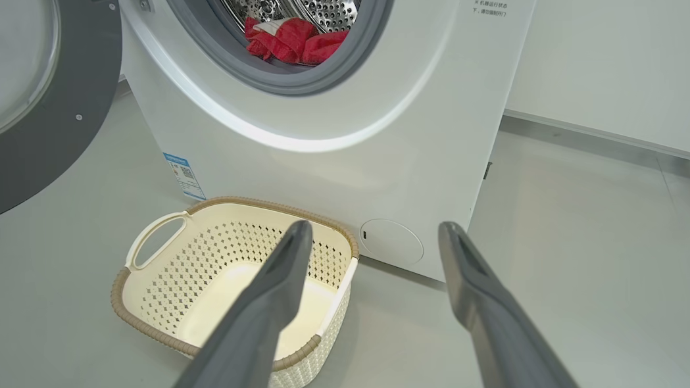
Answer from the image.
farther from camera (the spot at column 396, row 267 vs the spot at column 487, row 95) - the spot at column 396, row 267
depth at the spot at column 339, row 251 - 46.9cm
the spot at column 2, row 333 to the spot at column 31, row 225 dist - 26.2cm
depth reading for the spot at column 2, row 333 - 49.2cm
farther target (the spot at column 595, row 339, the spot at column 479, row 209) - the spot at column 479, row 209
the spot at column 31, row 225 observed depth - 67.0cm
